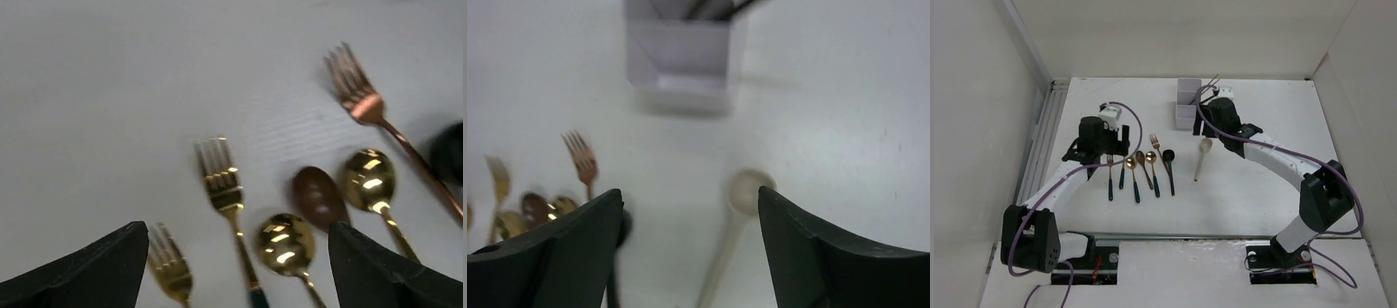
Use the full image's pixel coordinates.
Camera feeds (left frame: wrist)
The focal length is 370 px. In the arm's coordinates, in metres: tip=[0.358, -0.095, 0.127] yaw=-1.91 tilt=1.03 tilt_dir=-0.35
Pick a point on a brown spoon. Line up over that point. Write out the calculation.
Brown spoon: pixel (317, 194)
Where the gripper would land: (236, 234)
Offset right in the picture ≈ 0.055 m
Offset up in the picture ≈ 0.027 m
Picture right, in the arm's axes = (cos(yaw), sin(yaw)) = (cos(-1.91), sin(-1.91)) = (-0.333, -0.943)
Picture up, in the arm's axes = (-sin(yaw), cos(yaw)) = (0.943, -0.333)
Move = offset right × picture right + offset up × picture up = 0.055 × (-0.333, -0.943) + 0.027 × (0.943, -0.333) = (0.007, -0.061) m
Goal = tip + move = (0.358, -0.095) + (0.007, -0.061) = (0.365, -0.156) m
Length of the move = √(0.007² + (-0.061)²) = 0.061 m
Lined up to begin with (within 0.02 m)? 0.061 ≥ 0.02, so no
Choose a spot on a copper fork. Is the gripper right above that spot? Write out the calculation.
Copper fork: pixel (359, 98)
Where the gripper would land: (236, 234)
Offset right in the picture ≈ 0.090 m
Offset up in the picture ≈ 0.099 m
Picture right, in the arm's axes = (cos(yaw), sin(yaw)) = (cos(-1.91), sin(-1.91)) = (-0.333, -0.943)
Picture up, in the arm's axes = (-sin(yaw), cos(yaw)) = (0.943, -0.333)
Move = offset right × picture right + offset up × picture up = 0.090 × (-0.333, -0.943) + 0.099 × (0.943, -0.333) = (0.063, -0.118) m
Goal = tip + move = (0.358, -0.095) + (0.063, -0.118) = (0.421, -0.213) m
Length of the move = √(0.063² + (-0.118)²) = 0.134 m
Lined up (within 0.02 m)? 0.134 ≥ 0.02, so no
